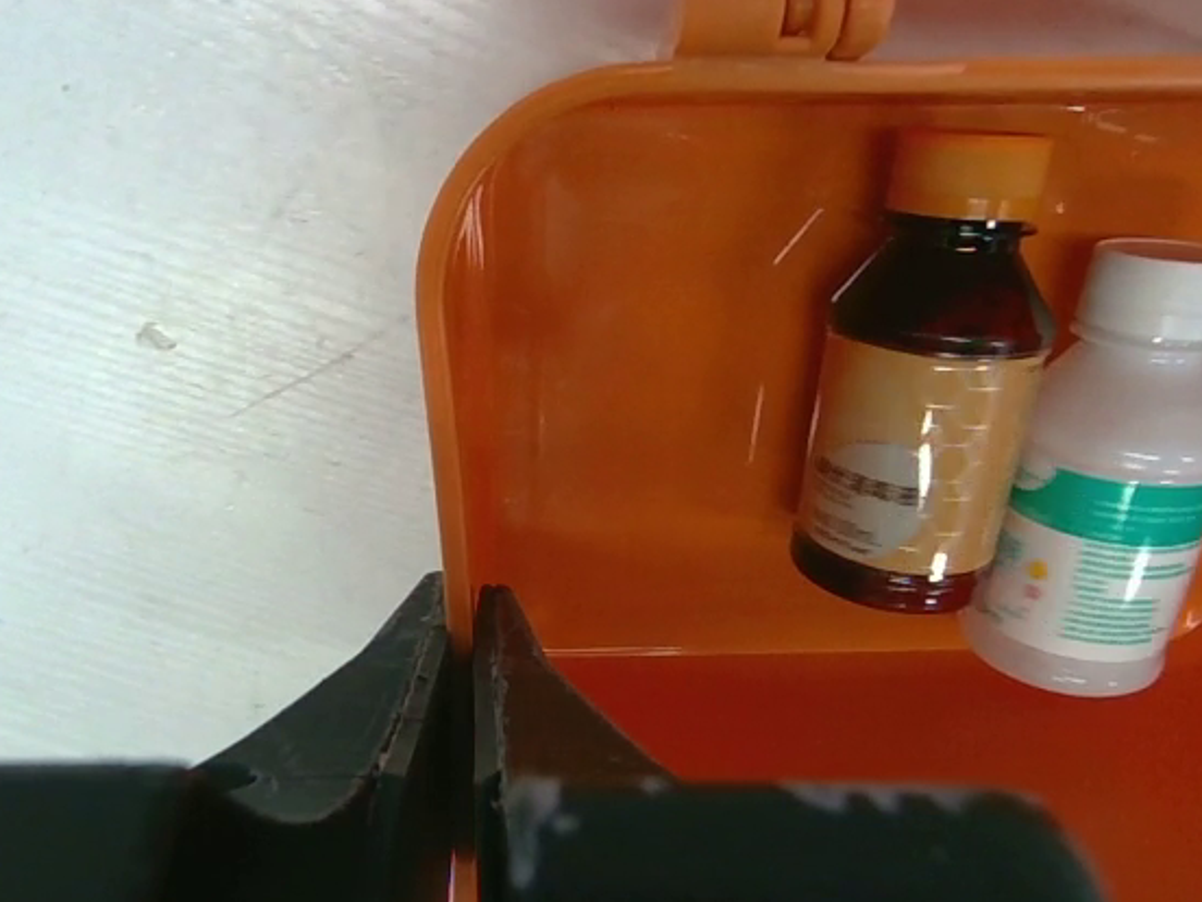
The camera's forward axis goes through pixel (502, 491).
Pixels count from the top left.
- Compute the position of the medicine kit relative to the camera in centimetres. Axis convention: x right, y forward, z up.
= (2.5, 22.1, 2.2)
